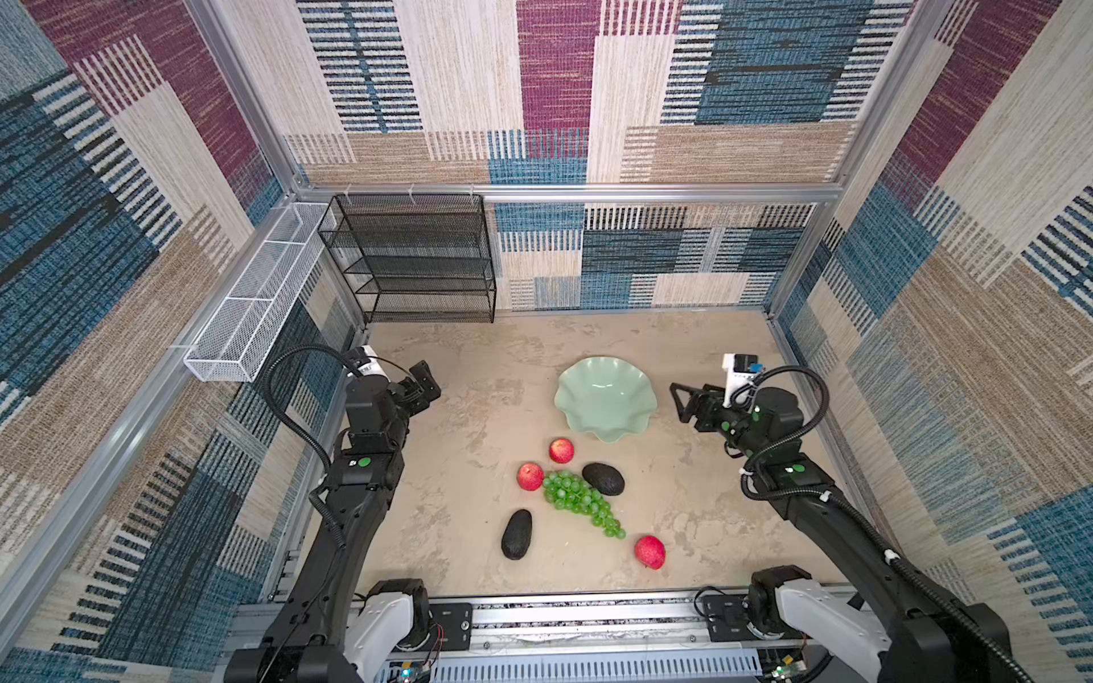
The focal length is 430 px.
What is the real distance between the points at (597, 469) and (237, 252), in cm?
80.1
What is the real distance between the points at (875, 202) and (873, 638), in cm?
79.3
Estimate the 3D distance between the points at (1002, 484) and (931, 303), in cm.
30.2
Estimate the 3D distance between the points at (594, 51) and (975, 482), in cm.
95.1
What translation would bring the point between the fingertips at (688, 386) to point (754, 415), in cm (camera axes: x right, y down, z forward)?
4.0, 3.1, -18.2
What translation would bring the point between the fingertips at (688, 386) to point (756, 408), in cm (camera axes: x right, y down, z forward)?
4.0, 2.0, -18.8
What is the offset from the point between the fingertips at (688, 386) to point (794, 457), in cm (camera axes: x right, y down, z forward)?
10.0, 9.2, -18.1
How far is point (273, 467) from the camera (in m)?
0.88
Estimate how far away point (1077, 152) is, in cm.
53.6
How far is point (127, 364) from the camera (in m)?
0.58
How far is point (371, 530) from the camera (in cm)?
52.6
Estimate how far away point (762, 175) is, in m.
0.96
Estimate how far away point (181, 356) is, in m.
0.64
